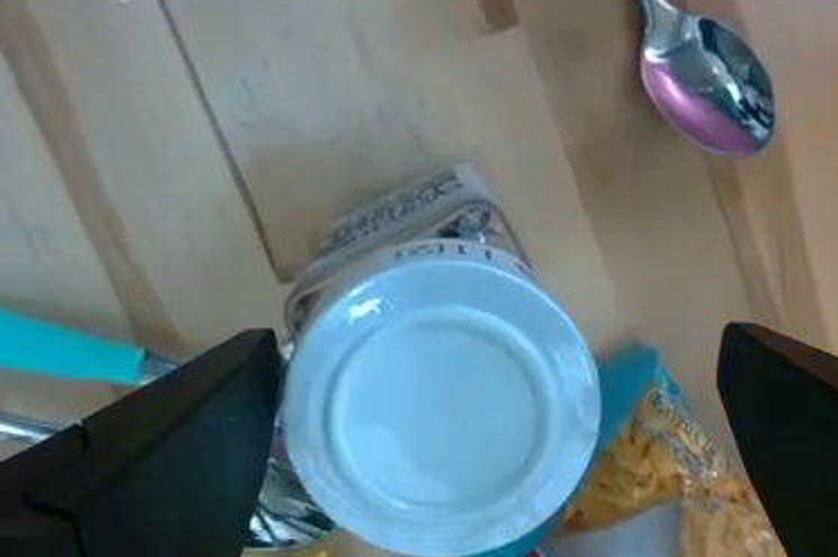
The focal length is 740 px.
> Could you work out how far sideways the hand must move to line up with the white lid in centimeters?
left 1.1 centimetres
